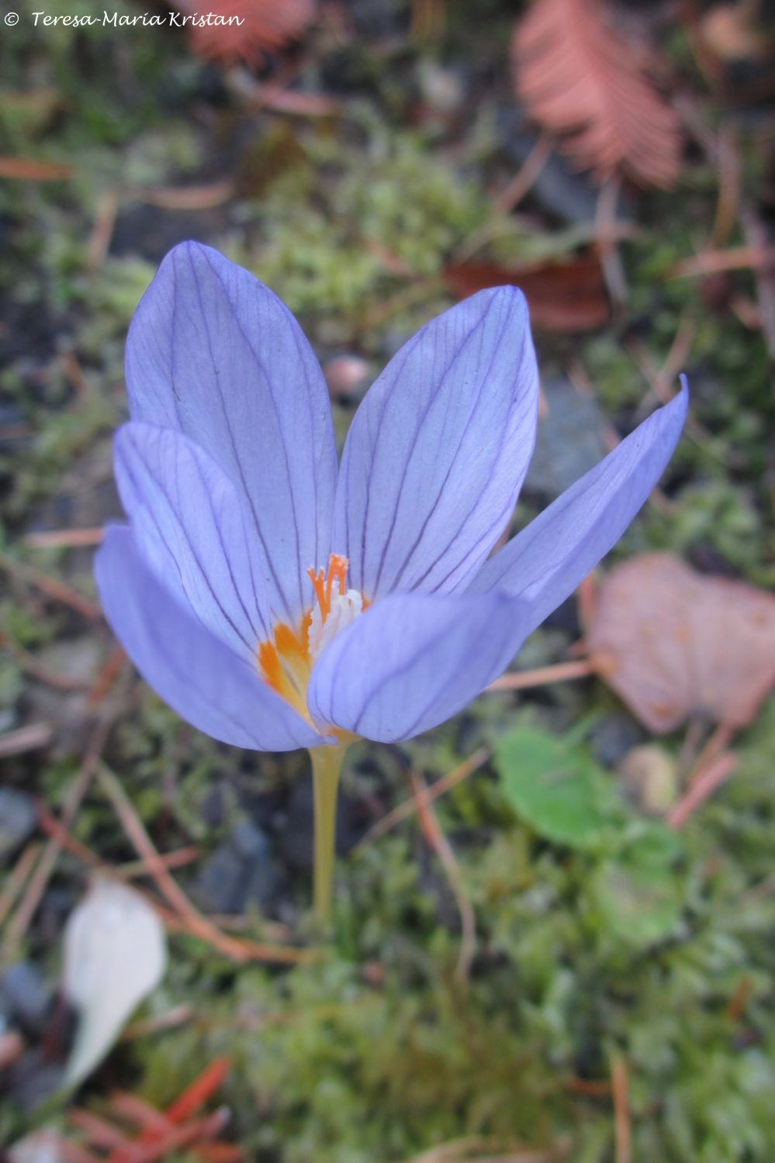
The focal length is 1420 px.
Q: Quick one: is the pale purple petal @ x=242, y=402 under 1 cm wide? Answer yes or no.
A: No
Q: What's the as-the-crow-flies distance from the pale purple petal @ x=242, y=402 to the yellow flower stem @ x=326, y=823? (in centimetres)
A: 4.9 cm
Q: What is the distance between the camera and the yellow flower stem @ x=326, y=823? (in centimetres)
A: 16.5 cm
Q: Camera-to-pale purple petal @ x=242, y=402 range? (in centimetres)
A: 15.3 cm
